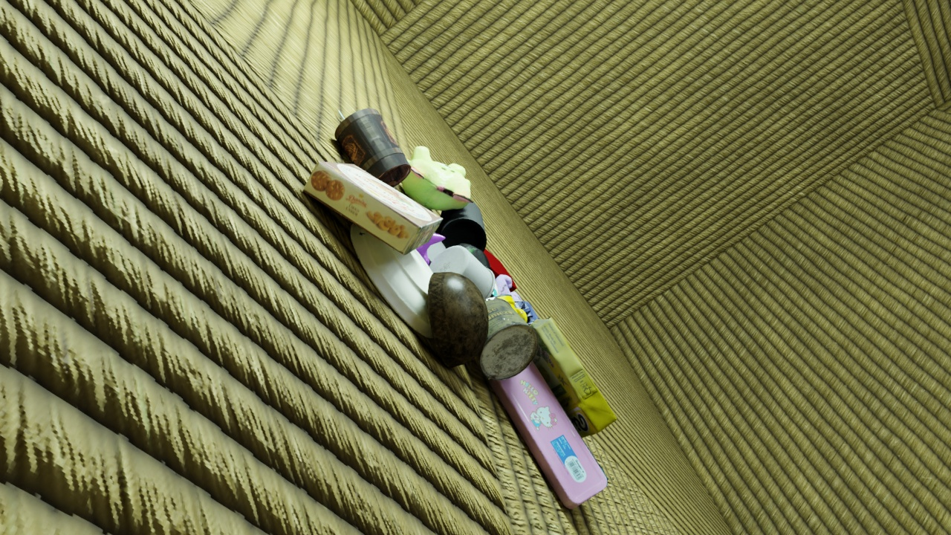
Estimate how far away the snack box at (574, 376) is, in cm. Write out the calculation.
Edge pixels: (532, 322), (600, 431)
Actual size ≈ 19.1 cm
Apparent size = sqrt((600 - 532)^2 + (431 - 322)^2) = 128 px
Focal length ≈ 680 px
Depth = focal length * actual size / apparent size = 680 * 19.1 / 128 = 101.5 cm
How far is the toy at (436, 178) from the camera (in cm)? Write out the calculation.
Edge pixels: (410, 168), (472, 201)
Actual size ≈ 13.4 cm
Apparent size = sqrt((472 - 410)^2 + (201 - 168)^2) = 70 px
Depth = focal length * actual size / apparent size = 680 * 13.4 / 70 = 130.2 cm
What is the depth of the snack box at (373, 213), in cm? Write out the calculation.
Edge pixels: (314, 168), (429, 239)
Actual size ≈ 16.8 cm
Apparent size = sqrt((429 - 314)^2 + (239 - 168)^2) = 135 px
Depth = focal length * actual size / apparent size = 680 * 16.8 / 135 = 84.6 cm
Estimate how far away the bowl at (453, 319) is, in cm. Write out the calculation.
Edge pixels: (452, 272), (452, 367)
Actual size ≈ 11.9 cm
Apparent size = 367 - 272 = 95 px
Depth = focal length * actual size / apparent size = 680 * 11.9 / 95 = 85.2 cm
